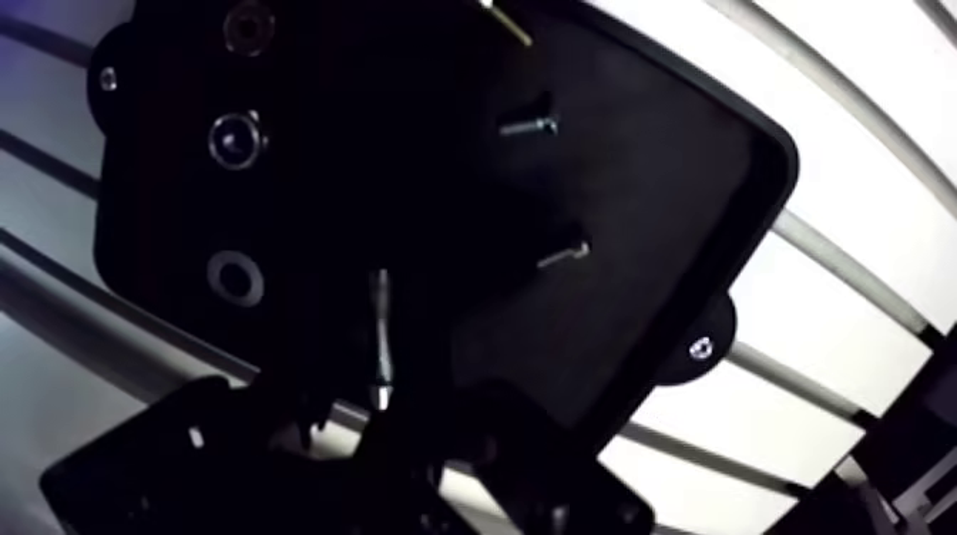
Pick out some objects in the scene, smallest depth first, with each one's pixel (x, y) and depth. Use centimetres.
silver metal screw: [543, 124]; 14.4 cm
silver metal screw: [108, 81]; 14.6 cm
silver metal screw: [235, 141]; 15.2 cm
silver metal screw: [701, 349]; 17.4 cm
metal washer: [221, 259]; 17.7 cm

